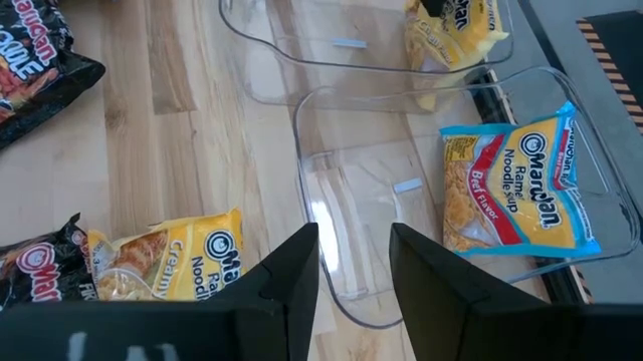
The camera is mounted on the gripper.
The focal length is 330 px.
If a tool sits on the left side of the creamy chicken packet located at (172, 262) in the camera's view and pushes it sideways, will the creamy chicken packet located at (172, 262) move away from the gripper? no
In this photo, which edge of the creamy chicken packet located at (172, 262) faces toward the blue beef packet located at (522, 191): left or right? right
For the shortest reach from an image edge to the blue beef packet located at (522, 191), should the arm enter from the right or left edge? right
